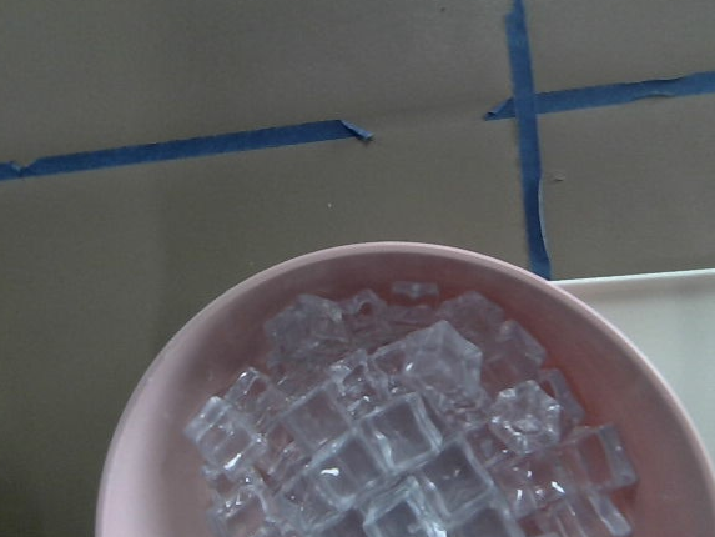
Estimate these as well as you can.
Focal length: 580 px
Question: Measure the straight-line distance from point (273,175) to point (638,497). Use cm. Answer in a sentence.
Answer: Going straight from point (273,175) to point (638,497) covers 21.7 cm.

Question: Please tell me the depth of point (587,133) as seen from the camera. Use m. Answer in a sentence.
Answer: The z-distance from the camera to point (587,133) is 0.275 m.

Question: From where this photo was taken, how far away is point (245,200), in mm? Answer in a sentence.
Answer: Point (245,200) appears at a camera distance of 301 mm.

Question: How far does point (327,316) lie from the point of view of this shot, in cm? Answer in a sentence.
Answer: Point (327,316) is at a depth of 23.3 cm.

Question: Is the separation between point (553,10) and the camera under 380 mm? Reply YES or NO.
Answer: YES

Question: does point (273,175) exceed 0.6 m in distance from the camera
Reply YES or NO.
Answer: NO

